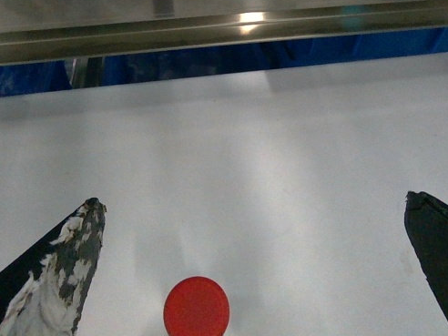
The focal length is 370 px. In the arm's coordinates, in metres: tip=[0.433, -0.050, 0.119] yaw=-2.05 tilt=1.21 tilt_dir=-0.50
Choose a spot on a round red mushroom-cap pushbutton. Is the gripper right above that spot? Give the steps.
Round red mushroom-cap pushbutton: pixel (197, 303)
Where the gripper would land: (234, 317)
Offset right in the picture ~ -0.021 m
Offset up in the picture ~ 0.007 m
Picture right, in the arm's axes = (cos(yaw), sin(yaw)) = (cos(-2.05), sin(-2.05)) = (-0.461, -0.887)
Picture up, in the arm's axes = (-sin(yaw), cos(yaw)) = (0.887, -0.461)
Move = offset right * picture right + offset up * picture up = -0.021 * (-0.461, -0.887) + 0.007 * (0.887, -0.461) = (0.016, 0.015) m
Target = tip + move = (0.433, -0.050) + (0.016, 0.015) = (0.449, -0.035) m
Distance to move = sqrt(0.016**2 + 0.015**2) = 0.022 m
Lined up (within 0.02 m)? 0.022 >= 0.02, so no
